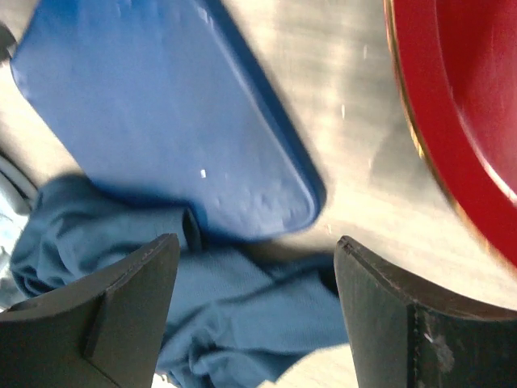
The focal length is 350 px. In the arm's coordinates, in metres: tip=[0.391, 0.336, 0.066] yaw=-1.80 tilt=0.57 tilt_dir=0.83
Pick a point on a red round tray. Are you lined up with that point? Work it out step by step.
Red round tray: at (501, 61)
Spot straight below the gripper: (297, 188)
Gap right in the image: about 0.070 m
Gap up in the image: about 0.072 m
Image right, in the arm's axes = (cos(yaw), sin(yaw)) = (cos(-1.80), sin(-1.80)) = (-0.227, -0.974)
Image up, in the arm's axes = (-sin(yaw), cos(yaw)) = (0.974, -0.227)
Move = gap right * image right + gap up * image up = 0.070 * (-0.227, -0.974) + 0.072 * (0.974, -0.227) = (0.054, -0.085) m
Goal = tip + move = (0.391, 0.336) + (0.054, -0.085) = (0.445, 0.251) m
Distance to move = sqrt(0.054^2 + (-0.085)^2) = 0.101 m
Lined up (within 0.02 m)? 0.101 >= 0.02, so no
